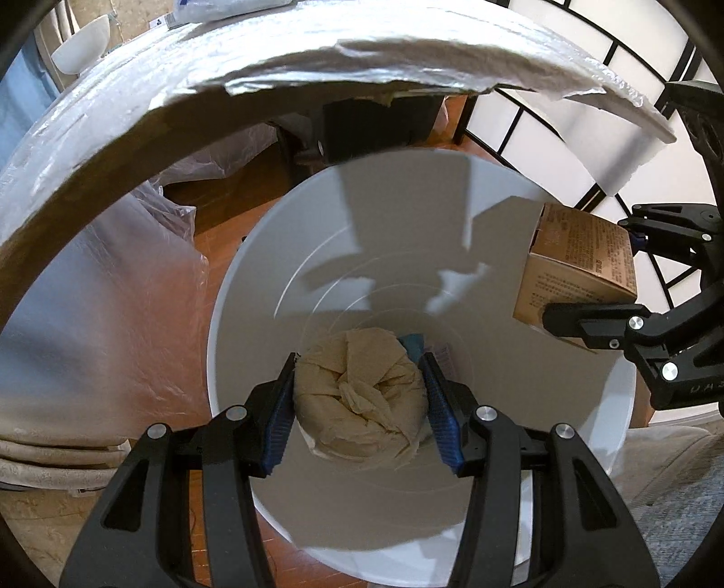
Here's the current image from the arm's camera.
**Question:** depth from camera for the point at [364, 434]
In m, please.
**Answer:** 0.084 m

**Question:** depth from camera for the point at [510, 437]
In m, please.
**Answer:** 0.061 m

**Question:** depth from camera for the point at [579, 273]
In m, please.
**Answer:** 0.088 m

